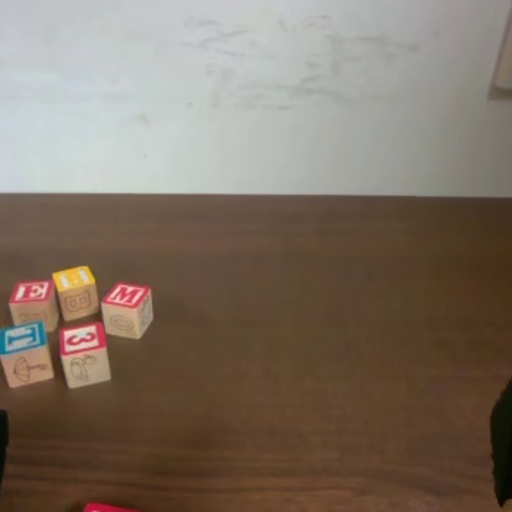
In standard image coordinates, is the x value of the wooden block located at [129, 302] less than half the image width?
[A] no [B] yes
B

If a sideways scanning beam hits the wooden cube located at [25, 359] after the wooden block located at [129, 302], is it travelling toward the right or left?
[A] right [B] left
B

